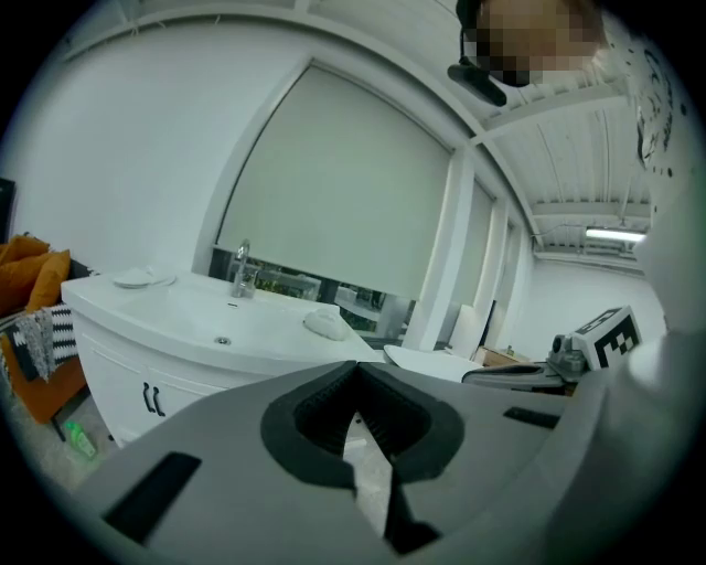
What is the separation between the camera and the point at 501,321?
213.6cm

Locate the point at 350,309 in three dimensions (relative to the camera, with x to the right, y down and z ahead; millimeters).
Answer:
(-52, 321, 1852)

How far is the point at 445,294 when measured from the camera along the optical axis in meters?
1.33

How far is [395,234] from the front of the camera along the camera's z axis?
47.45 inches

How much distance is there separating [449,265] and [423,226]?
399 mm

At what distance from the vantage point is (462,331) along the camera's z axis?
1934mm

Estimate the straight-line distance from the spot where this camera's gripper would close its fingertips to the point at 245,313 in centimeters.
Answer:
65.2

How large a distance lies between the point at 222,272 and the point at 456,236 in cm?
181.0

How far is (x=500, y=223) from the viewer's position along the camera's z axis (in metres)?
1.71

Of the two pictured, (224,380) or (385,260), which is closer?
(224,380)

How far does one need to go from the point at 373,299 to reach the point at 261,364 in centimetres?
162.3

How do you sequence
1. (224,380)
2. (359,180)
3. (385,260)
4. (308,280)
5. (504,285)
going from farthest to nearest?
(504,285), (308,280), (385,260), (359,180), (224,380)

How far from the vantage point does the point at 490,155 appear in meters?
1.31

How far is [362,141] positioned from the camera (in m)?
0.98

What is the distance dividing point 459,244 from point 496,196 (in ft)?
4.52

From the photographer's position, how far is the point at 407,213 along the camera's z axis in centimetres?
122.0

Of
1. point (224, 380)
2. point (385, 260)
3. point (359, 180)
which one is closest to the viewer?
point (224, 380)

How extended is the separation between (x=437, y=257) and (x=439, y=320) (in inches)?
21.89

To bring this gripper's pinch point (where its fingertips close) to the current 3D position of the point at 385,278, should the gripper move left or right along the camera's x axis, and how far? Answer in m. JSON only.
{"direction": "right", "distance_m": 0.222}

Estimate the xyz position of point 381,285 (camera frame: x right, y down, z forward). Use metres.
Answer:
(0.195, 0.031, 1.226)

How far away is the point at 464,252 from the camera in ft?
5.33

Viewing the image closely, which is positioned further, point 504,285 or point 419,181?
point 504,285

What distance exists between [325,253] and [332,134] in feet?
2.67

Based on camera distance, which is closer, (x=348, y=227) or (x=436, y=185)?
(x=348, y=227)

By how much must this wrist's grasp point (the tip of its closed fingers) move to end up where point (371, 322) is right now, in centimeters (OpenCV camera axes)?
(18.4, 43.7, 180.5)

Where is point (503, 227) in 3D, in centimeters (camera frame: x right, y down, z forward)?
(191.4, -68.7, 167.1)

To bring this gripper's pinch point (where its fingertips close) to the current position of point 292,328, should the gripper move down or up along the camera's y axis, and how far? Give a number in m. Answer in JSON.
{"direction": "down", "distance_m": 0.126}
